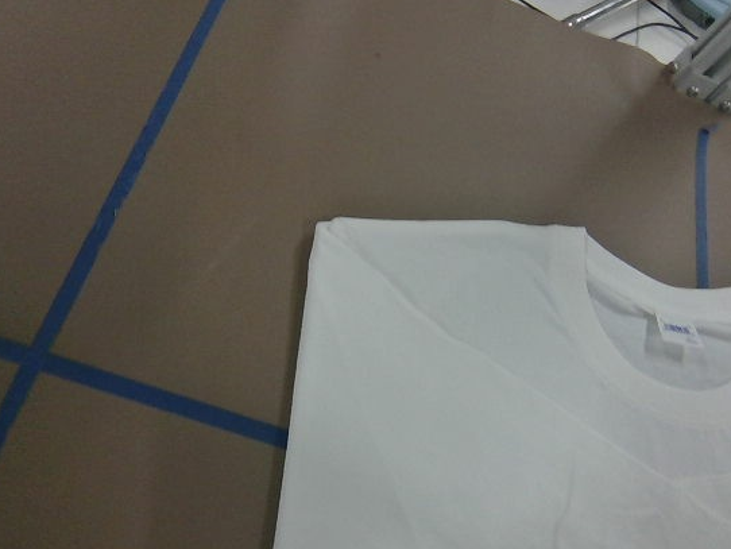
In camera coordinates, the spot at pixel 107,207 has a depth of 14 inches.
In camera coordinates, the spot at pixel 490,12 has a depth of 21 inches.
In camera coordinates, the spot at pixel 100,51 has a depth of 16 inches.
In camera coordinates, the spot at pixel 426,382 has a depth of 15 inches.
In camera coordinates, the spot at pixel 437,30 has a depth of 20 inches.
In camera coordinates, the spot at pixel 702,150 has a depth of 21 inches.
